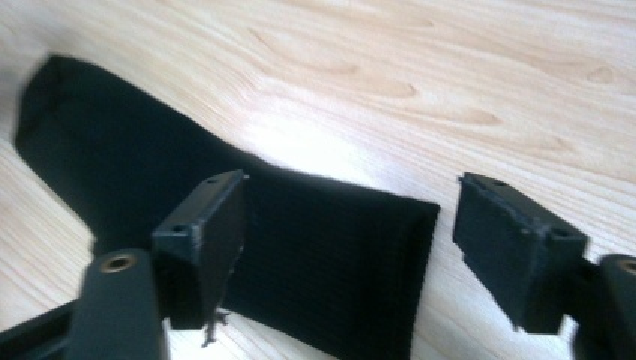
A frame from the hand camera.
Query: Say whether the ribbed cuff at pixel (338, 254) is located less than 30cm from the camera that shot this. Reply YES or NO.
Result: YES
Query: In terms of distance from the camera, by what margin does pixel (239, 144) exceed pixel (573, 297)?
Result: About 13.2cm
Query: Looking at this photo, what's the depth of pixel (525, 288)?
Result: About 7.2cm
Query: Depth reading at pixel (549, 135)?
Result: About 17.5cm
Query: Give me the depth of pixel (618, 74).
Result: About 18.9cm
Query: Report the depth value at pixel (453, 311).
Result: About 14.0cm
Query: Please tell me the depth of pixel (624, 252) as seen from the camera.
Result: About 14.2cm
